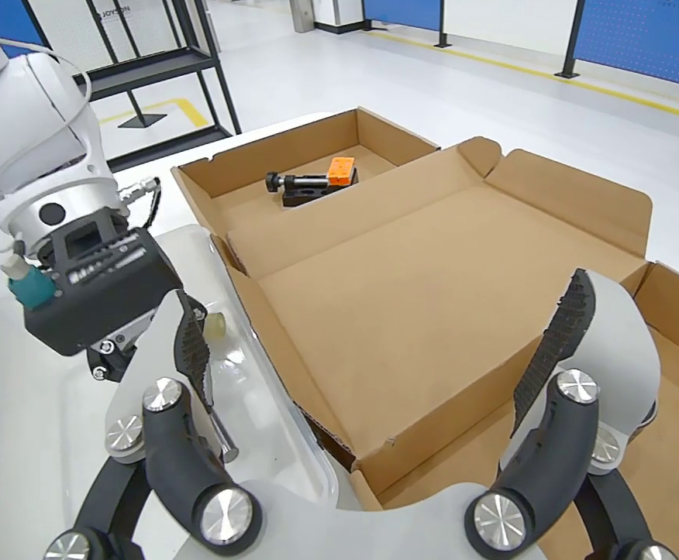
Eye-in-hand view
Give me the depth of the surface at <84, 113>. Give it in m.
Somewhere near 0.276 meters.

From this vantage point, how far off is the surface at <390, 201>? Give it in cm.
I'd estimate 43.4 centimeters.

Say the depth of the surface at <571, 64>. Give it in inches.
Roughly 101.7 inches from the viewpoint.

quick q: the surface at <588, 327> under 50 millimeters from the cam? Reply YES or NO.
NO

